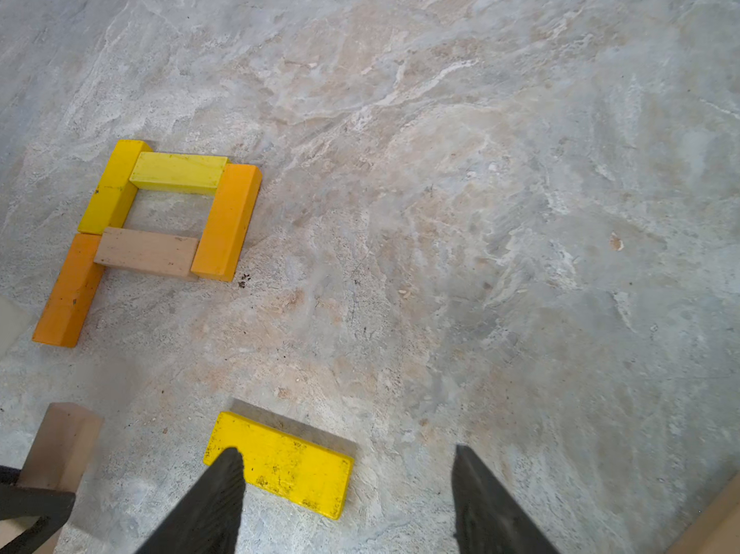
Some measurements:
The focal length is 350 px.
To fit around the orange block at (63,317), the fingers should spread 3 cm.
